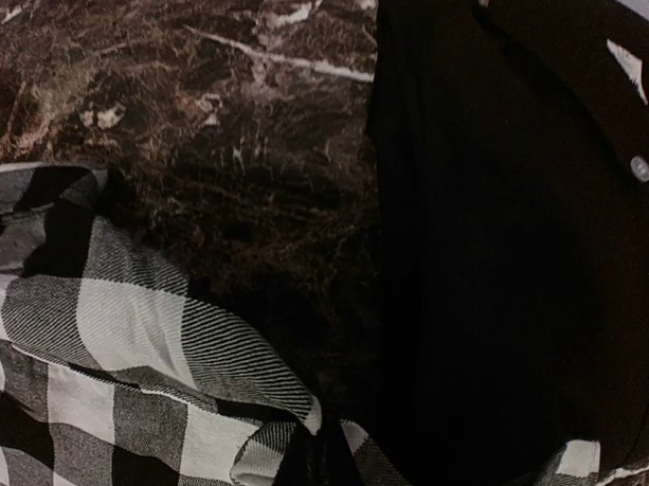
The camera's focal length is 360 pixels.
**Question:** depth from camera for the point at (64, 401)
In cm, please.
**Answer:** 13.6 cm

**Question:** Please verify whether the lens is less than 30 cm from the point at (537, 280).
**Answer:** yes

**Question:** Point to a black garment. If it isn't there, say 'n/a'.
**Answer:** (496, 254)

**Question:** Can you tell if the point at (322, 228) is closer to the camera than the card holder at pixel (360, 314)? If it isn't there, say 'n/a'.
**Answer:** n/a

